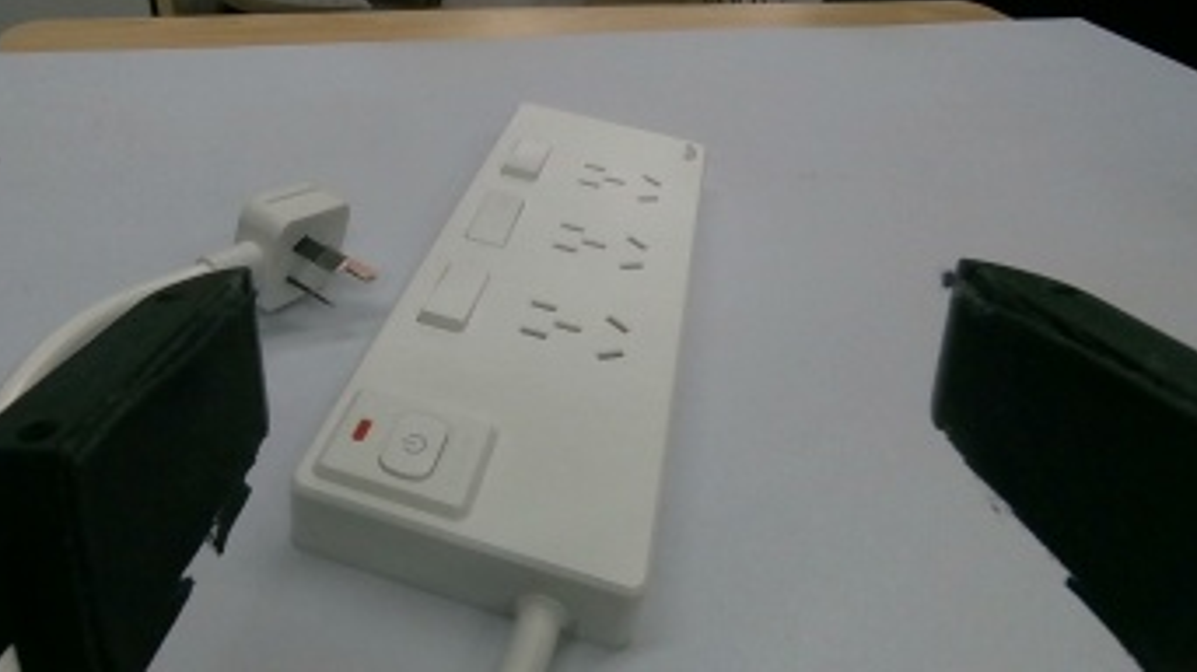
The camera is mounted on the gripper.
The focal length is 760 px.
> What does the power strip measure across (cm)?
about 8.3 cm
> depth of the power strip
Give it in cm.
about 18.1 cm
